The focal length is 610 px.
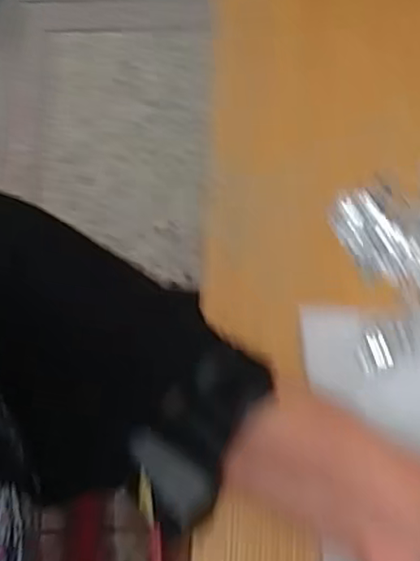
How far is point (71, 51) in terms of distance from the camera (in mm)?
1442

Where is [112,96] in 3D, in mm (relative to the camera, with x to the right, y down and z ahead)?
(-229, -431, 1392)

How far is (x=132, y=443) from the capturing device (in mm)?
299

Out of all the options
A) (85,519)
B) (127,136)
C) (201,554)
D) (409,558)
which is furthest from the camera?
(127,136)

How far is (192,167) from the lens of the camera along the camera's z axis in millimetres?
1270

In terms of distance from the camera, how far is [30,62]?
140.3 cm

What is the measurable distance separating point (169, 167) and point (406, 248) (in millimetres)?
902

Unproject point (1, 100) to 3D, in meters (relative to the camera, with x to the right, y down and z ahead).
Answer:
(-0.504, -0.435, 1.421)

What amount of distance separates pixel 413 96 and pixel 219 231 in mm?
467

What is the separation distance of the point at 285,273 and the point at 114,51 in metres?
0.681

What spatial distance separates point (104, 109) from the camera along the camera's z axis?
4.287ft

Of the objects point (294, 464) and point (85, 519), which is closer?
point (294, 464)

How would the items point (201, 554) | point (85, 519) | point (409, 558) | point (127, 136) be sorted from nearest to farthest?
point (409, 558)
point (201, 554)
point (85, 519)
point (127, 136)

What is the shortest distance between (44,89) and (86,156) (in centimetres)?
21.4

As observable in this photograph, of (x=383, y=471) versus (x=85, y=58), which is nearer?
(x=383, y=471)

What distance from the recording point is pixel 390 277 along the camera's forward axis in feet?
1.390

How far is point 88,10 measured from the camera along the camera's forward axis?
5.050 feet

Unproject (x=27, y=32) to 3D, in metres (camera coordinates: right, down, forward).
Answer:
(-0.452, -0.612, 1.448)

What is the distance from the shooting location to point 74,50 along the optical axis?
144.3 cm

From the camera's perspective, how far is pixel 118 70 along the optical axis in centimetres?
139.3

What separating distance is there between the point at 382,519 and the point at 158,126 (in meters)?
1.132

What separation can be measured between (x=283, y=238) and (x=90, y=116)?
496mm
